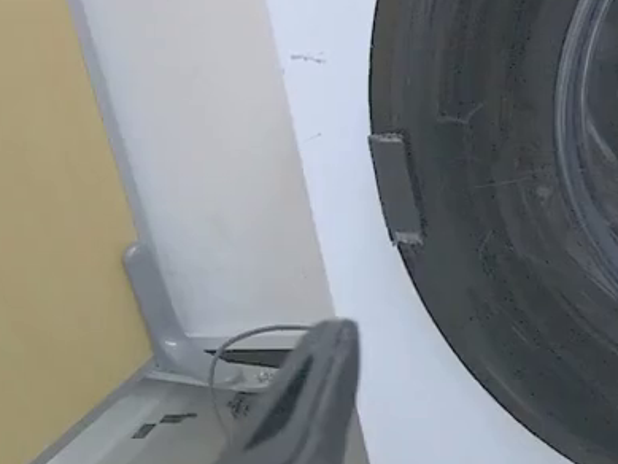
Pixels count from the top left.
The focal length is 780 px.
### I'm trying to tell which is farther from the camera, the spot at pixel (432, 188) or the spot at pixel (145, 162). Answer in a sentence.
The spot at pixel (145, 162) is deeper.

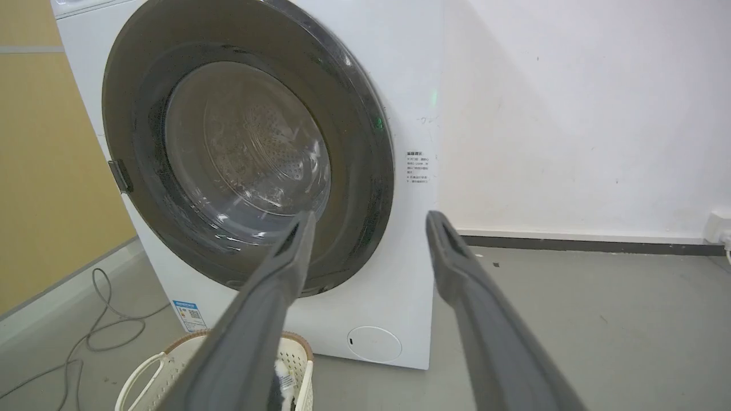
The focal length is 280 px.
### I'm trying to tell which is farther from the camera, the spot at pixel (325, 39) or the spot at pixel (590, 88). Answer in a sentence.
The spot at pixel (590, 88) is deeper.

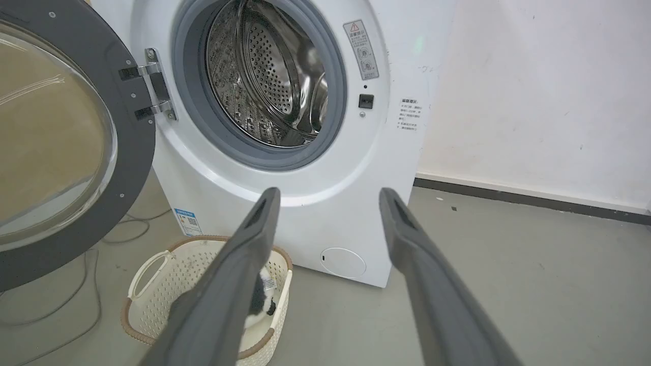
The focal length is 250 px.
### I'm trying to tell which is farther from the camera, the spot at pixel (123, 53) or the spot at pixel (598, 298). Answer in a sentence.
The spot at pixel (598, 298) is deeper.

